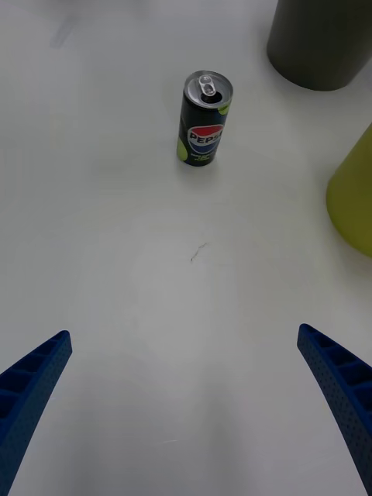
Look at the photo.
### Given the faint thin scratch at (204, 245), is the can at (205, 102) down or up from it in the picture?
up

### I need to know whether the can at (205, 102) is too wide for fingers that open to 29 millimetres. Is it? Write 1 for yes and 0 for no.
1

